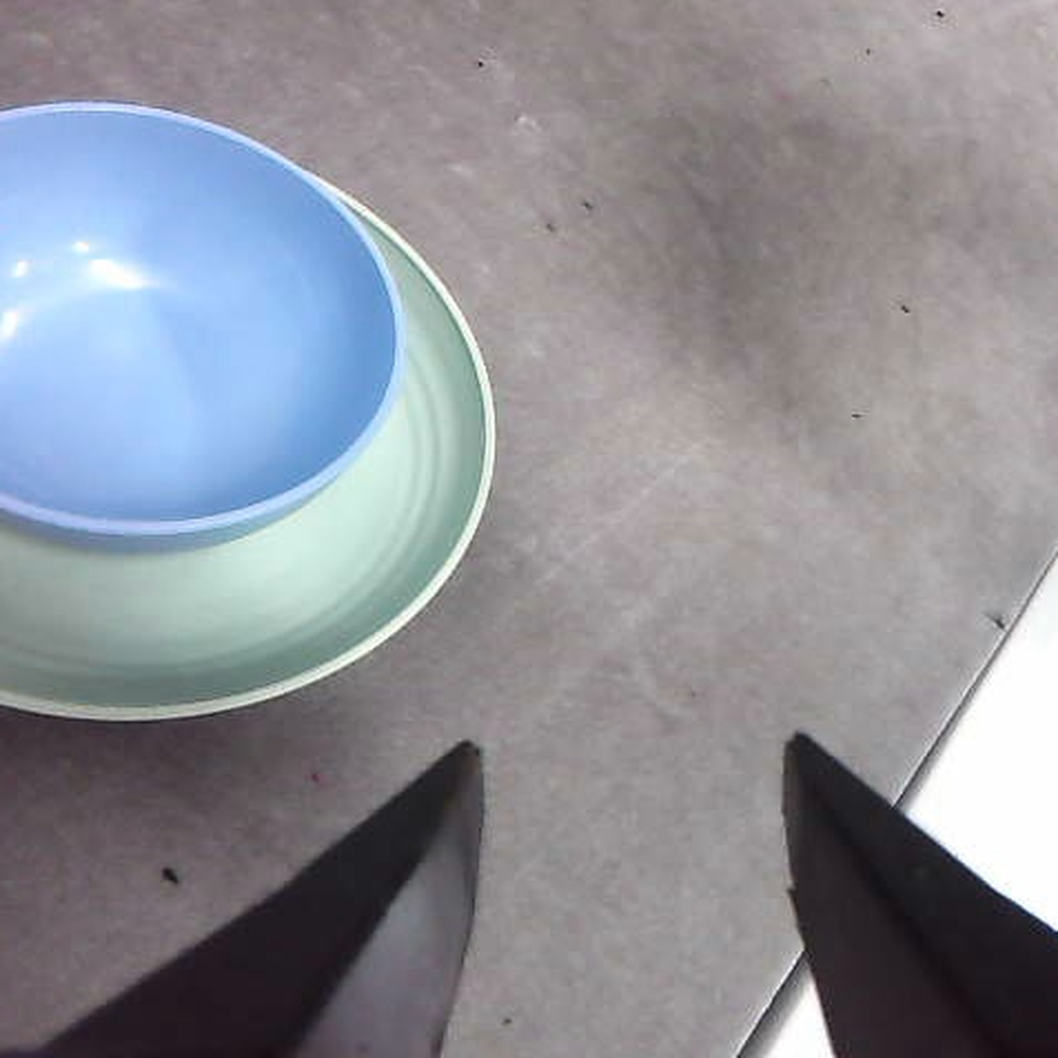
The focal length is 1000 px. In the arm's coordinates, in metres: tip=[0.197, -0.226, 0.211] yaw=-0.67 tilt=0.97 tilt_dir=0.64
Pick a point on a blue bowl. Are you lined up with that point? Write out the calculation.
Blue bowl: pixel (136, 316)
Going straight down, the gripper lands at: (398, 989)
Error right in the image ≈ -0.104 m
Error up in the image ≈ 0.169 m
Image right, in the arm's axes = (cos(yaw), sin(yaw)) = (cos(-0.67), sin(-0.67)) = (0.784, -0.621)
Image up, in the arm's axes = (-sin(yaw), cos(yaw)) = (0.621, 0.784)
Move = error right × image right + error up × image up = -0.104 × (0.784, -0.621) + 0.169 × (0.621, 0.784) = (0.023, 0.197) m
Target = tip + move = (0.197, -0.226) + (0.023, 0.197) = (0.220, -0.029) m
Distance to move = √(0.023² + 0.197²) = 0.198 m
Lined up (within 0.02 m)? 0.198 ≥ 0.02, so no
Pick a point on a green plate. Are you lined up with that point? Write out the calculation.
Green plate: pixel (389, 548)
Going straight down, the gripper lands at: (398, 989)
Error right in the image ≈ -0.023 m
Error up in the image ≈ 0.114 m
Image right, in the arm's axes = (cos(yaw), sin(yaw)) = (cos(-0.67), sin(-0.67)) = (0.784, -0.621)
Image up, in the arm's axes = (-sin(yaw), cos(yaw)) = (0.621, 0.784)
Move = error right × image right + error up × image up = -0.023 × (0.784, -0.621) + 0.114 × (0.621, 0.784) = (0.053, 0.104) m
Target = tip + move = (0.197, -0.226) + (0.053, 0.104) = (0.250, -0.122) m
Distance to move = √(0.053² + 0.104²) = 0.117 m
Lined up (within 0.02 m)? 0.117 ≥ 0.02, so no
